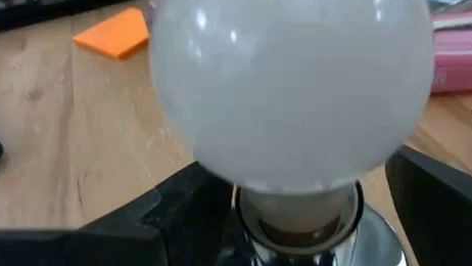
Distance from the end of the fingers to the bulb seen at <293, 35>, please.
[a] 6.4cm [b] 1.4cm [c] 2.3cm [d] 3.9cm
a
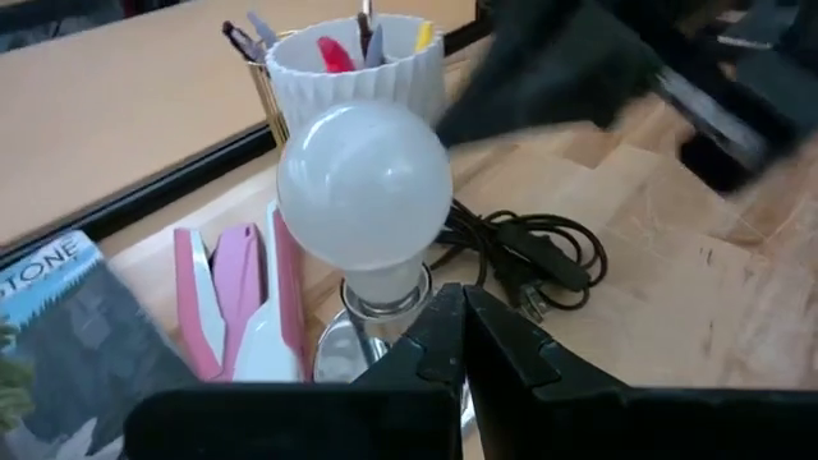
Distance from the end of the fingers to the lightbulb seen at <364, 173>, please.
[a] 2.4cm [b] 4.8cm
b
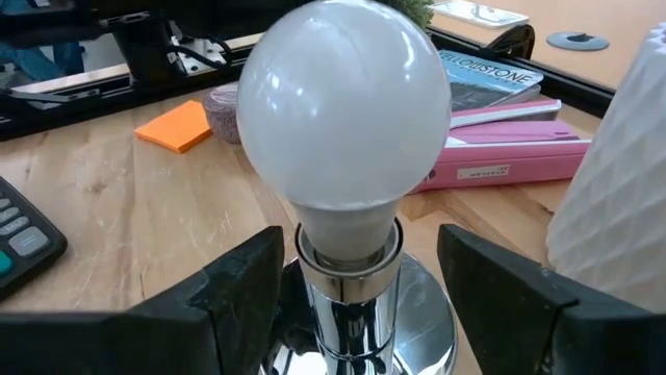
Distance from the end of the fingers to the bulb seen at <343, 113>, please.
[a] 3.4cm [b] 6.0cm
b
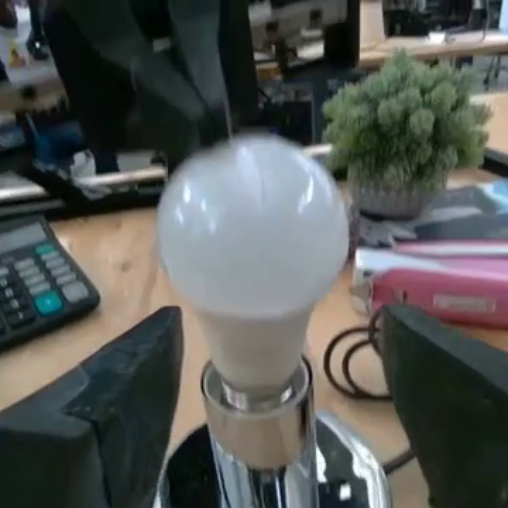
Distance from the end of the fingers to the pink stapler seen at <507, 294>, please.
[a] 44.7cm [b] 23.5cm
b
